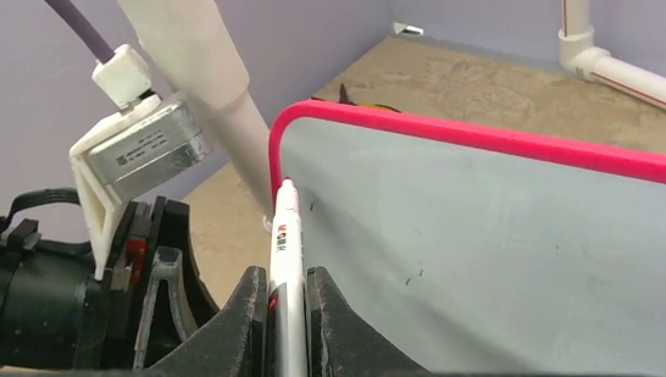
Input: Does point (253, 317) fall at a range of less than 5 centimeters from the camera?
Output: No
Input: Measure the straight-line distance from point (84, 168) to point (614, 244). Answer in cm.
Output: 17.8 centimeters
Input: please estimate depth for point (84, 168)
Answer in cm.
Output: 19.2 centimeters
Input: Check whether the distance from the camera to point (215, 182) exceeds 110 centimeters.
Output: No
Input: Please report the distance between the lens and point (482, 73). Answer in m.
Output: 0.659 meters
